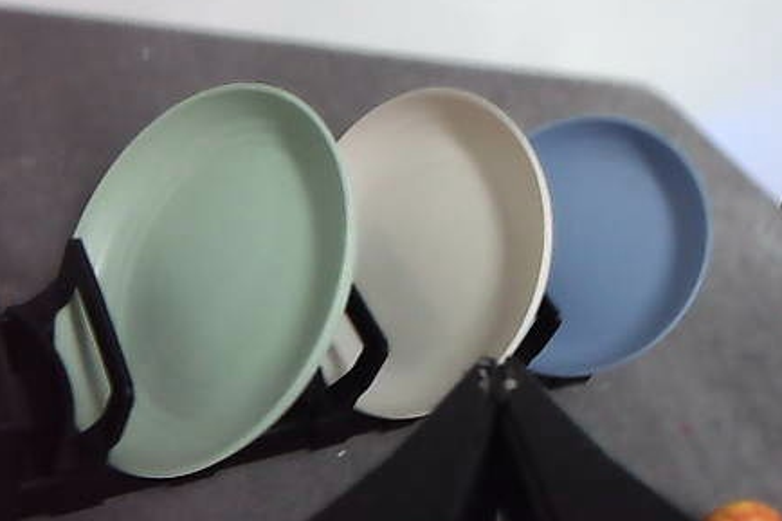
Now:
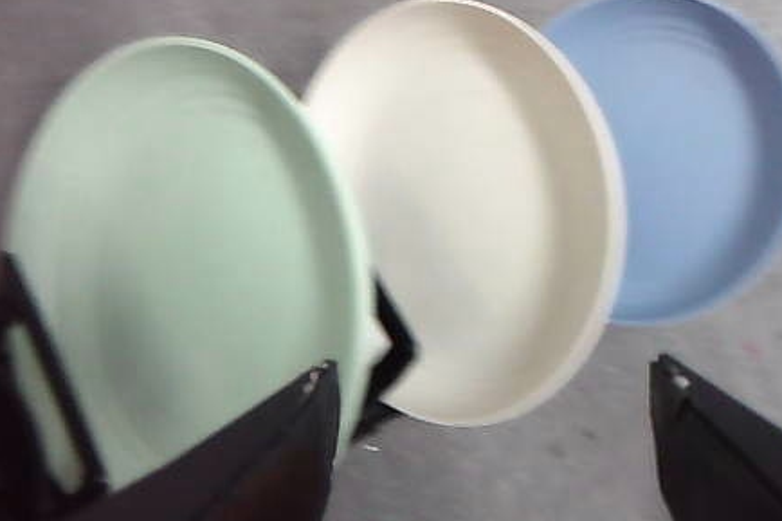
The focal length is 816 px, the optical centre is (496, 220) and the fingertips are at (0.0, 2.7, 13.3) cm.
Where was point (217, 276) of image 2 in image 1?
[237, 265]
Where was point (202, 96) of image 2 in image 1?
[247, 133]
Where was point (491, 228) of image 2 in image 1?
[453, 262]
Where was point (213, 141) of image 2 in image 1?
[249, 169]
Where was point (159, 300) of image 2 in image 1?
[188, 286]
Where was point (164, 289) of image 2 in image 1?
[193, 278]
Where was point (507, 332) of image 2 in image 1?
[460, 339]
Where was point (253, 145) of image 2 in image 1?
[279, 170]
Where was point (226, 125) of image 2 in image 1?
[261, 155]
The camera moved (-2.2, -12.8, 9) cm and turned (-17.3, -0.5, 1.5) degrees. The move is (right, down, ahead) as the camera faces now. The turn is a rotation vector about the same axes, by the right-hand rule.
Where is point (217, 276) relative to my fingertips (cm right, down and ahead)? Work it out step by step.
Same point in image 1: (237, 265)
Lens distortion: small
Without the rotation = (237, 265) rotated by (17.3, 0.5, -1.5) degrees = (236, 22)
Shift in y = 22 - 276 = -254 px
Pixels from centre = 22 - 220 = -198 px
Depth = (focal length * move down - pixels from centre * move ahead) / shift = (816 * (-12.8) - (-198) * 9) / (-254) = (-10444.8 - (-1782)) / (-254) = -8662.8 / (-254) = 34.1 cm
Right of the camera = (x - centre x) * depth / focal length = (217 - 496) * 34.1 / 816 = -11.7 cm
Down from the camera = (y - centre y) * depth / focal length = (276 - 220) * 34.1 / 816 = 2.3 cm
Offset = (right, down, depth) - fingertips = (-11.7, 2.3, 34.1) - (0.0, 2.7, 13.3) = (-11.7, -0.4, 20.8) cm
Between the fingers? no
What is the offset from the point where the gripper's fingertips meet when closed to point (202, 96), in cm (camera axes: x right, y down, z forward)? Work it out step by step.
Same point in image 1: (247, 133)
Lens distortion: small
Without the rotation = (247, 133) rotated by (17.3, 0.5, -1.5) degrees = (229, -125)
Shift in y = -125 - 96 = -221 px
Pixels from centre = -125 - 220 = -345 px
Depth = (focal length * move down - pixels from centre * move ahead) / shift = (816 * (-12.8) - (-345) * 9) / (-221) = (-10444.8 - (-3105)) / (-221) = -7339.8 / (-221) = 33.2 cm
Right of the camera = (x - centre x) * depth / focal length = (202 - 496) * 33.2 / 816 = -12.0 cm
Down from the camera = (y - centre y) * depth / focal length = (96 - 220) * 33.2 / 816 = -5.0 cm
Offset = (right, down, depth) - fingertips = (-12.0, -5.0, 33.2) - (0.0, 2.7, 13.3) = (-12.0, -7.7, 19.9) cm
Between the fingers? no
